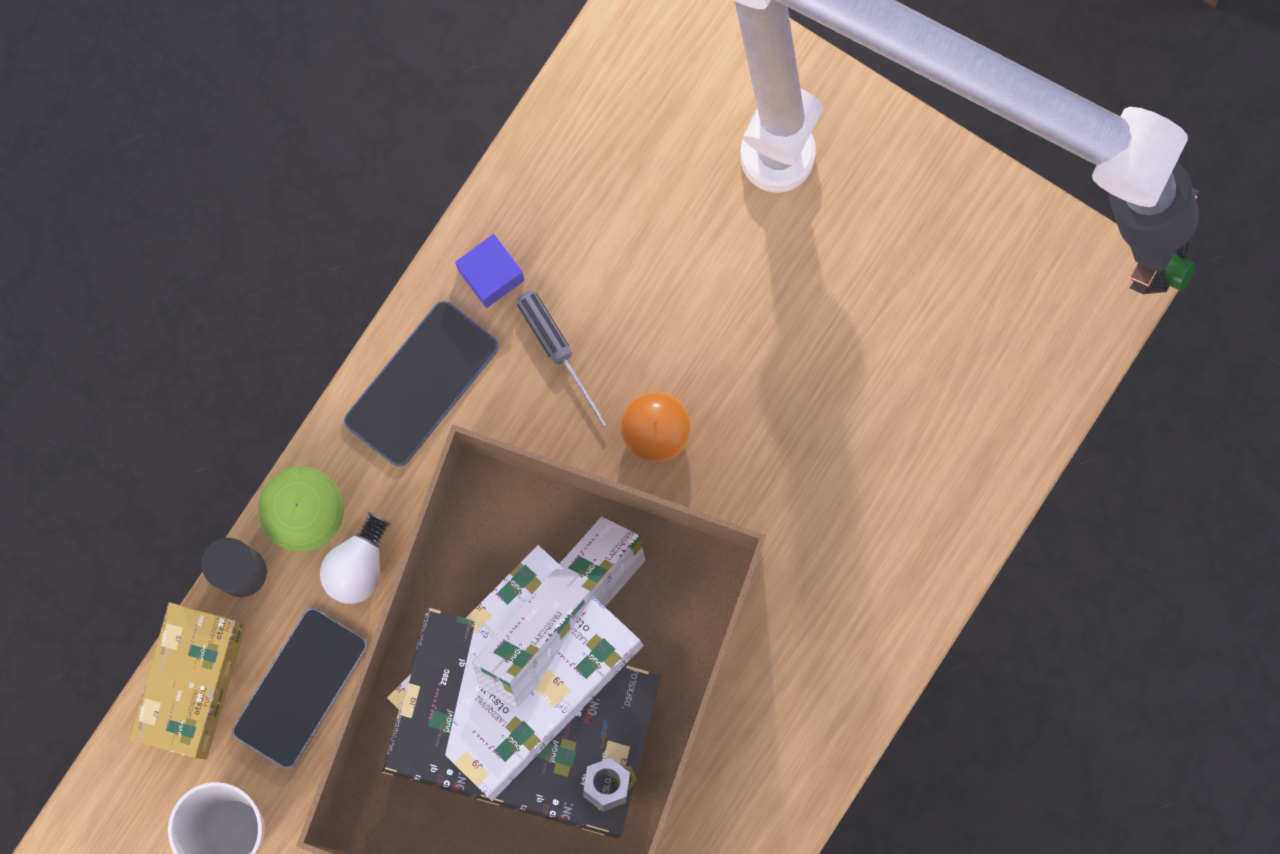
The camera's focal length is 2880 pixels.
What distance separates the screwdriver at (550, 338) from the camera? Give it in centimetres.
270

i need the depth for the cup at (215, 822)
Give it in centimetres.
266

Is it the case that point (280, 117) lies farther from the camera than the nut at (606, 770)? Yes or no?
Yes

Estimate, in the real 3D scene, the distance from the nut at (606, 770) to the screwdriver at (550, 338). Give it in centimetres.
41

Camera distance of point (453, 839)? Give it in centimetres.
266

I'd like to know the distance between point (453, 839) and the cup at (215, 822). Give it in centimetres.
22

